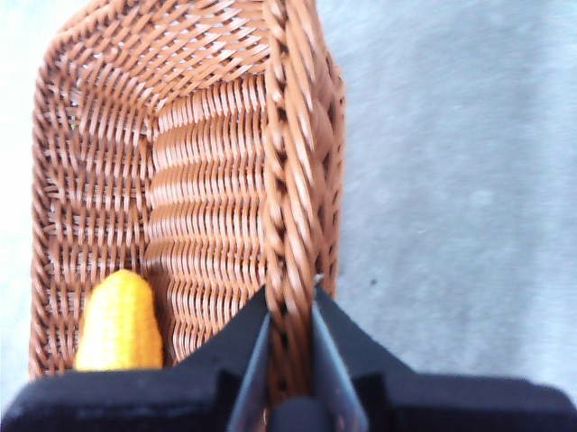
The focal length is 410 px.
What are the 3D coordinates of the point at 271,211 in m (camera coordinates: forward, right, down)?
(0.107, -0.006, -0.001)

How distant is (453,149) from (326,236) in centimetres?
16.3

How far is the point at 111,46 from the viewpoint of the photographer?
8.18 inches

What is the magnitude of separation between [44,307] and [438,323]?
21.4 cm

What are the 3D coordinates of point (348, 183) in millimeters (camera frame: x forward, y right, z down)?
(289, 38, -23)

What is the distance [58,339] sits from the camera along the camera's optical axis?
205mm

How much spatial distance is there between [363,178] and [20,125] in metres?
0.480

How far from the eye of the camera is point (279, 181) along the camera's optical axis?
0.355 feet

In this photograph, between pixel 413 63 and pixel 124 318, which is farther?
pixel 413 63

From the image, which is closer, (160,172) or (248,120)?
(248,120)

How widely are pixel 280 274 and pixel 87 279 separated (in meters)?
0.160

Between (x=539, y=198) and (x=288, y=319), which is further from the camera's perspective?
(x=539, y=198)

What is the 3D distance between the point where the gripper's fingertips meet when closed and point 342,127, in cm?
6.5

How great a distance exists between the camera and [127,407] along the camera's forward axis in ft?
0.176

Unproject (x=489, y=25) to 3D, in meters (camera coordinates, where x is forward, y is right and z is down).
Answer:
(0.269, 0.128, -0.125)

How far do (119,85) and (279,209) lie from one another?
0.576 ft

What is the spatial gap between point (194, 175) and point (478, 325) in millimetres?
181

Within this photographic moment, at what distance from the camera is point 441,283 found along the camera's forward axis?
245mm

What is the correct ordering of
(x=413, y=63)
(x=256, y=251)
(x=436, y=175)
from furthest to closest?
(x=413, y=63), (x=436, y=175), (x=256, y=251)

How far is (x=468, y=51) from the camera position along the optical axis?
272mm

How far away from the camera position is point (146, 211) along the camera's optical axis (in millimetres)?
252

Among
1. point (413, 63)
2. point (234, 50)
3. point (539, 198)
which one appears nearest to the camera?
point (234, 50)

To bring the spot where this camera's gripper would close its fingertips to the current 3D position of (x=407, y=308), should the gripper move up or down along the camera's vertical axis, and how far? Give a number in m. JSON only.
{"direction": "down", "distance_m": 0.032}

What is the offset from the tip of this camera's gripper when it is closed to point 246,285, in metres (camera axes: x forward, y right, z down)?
(0.047, -0.022, 0.006)

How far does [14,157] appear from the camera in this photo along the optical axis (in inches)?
20.30

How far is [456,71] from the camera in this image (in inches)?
10.71

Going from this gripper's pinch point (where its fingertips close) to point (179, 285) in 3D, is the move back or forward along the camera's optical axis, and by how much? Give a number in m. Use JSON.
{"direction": "forward", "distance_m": 0.079}
